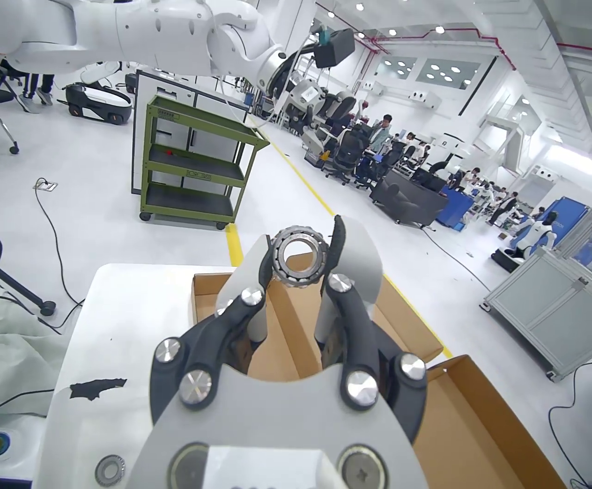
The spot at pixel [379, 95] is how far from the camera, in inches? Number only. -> 240.4
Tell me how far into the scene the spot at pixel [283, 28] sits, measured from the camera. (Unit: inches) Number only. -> 161.5
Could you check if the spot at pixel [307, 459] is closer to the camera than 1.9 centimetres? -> No.
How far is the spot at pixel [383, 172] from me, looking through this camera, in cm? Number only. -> 340.8
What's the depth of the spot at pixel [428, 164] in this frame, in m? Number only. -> 2.761
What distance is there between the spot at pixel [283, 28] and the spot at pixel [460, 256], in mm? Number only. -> 5115
